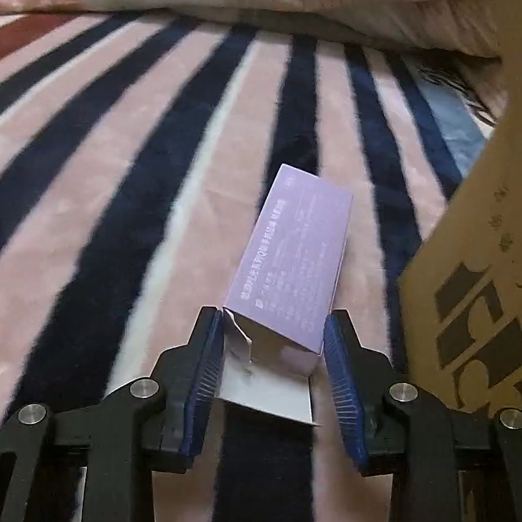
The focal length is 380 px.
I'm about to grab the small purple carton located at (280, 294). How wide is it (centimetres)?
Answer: Around 4 cm.
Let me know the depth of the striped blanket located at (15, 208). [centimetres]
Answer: Around 15 cm.
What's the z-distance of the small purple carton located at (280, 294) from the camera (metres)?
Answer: Around 0.13 m.
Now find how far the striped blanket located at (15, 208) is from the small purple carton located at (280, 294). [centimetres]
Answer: Around 13 cm.
